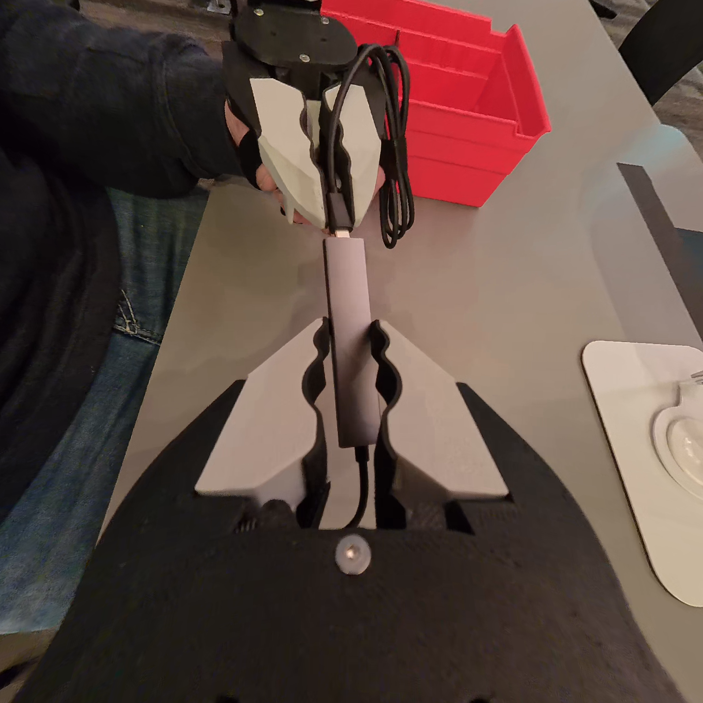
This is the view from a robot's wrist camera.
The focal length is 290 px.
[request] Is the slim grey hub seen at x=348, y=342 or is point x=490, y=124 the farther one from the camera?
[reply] point x=490, y=124
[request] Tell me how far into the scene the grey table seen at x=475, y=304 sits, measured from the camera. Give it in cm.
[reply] 31.8 cm
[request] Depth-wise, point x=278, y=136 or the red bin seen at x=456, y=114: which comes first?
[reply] point x=278, y=136
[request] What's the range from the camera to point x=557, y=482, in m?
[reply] 0.065 m
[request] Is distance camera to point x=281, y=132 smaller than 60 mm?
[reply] no
